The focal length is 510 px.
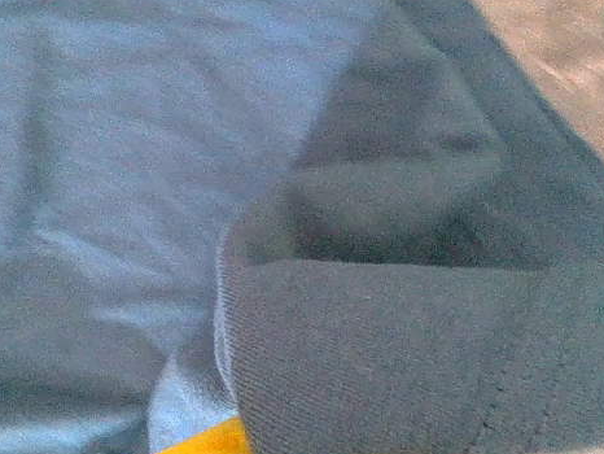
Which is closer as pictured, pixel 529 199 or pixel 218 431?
pixel 218 431

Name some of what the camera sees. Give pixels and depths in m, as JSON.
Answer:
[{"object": "doubled-over hem", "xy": [433, 359], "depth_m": 0.080}]

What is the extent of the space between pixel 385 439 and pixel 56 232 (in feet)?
0.583

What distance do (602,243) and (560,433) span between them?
0.504 ft

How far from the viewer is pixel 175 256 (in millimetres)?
210

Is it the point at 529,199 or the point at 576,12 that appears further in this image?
the point at 529,199

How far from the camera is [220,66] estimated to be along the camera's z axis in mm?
187

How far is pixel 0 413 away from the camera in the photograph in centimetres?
22.5

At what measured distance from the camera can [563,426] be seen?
78mm

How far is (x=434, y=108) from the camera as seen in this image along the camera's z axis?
0.193 metres

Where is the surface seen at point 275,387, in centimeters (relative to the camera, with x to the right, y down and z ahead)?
(-0.4, 2.4, 7.5)

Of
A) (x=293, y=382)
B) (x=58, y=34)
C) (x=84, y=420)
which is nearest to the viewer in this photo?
(x=293, y=382)

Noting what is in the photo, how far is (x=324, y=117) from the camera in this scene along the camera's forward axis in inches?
7.62

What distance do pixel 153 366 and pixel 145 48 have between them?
136mm

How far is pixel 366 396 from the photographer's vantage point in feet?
0.247

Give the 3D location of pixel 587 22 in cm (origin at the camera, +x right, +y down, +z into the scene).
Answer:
(10.0, -7.1, 18.6)

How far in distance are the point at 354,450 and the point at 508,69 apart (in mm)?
162

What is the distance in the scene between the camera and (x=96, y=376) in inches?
8.94
